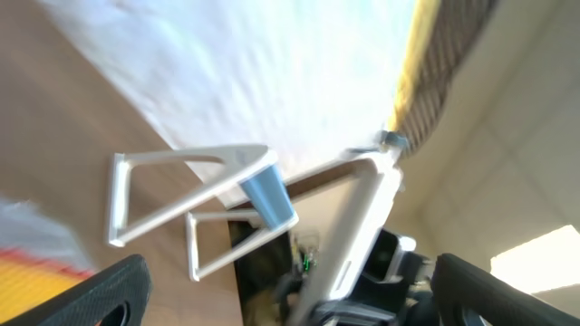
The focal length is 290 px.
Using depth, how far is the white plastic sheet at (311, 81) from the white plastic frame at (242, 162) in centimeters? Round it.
Looks like 37 centimeters.
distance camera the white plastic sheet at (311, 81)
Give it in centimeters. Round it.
Close to 75 centimeters.
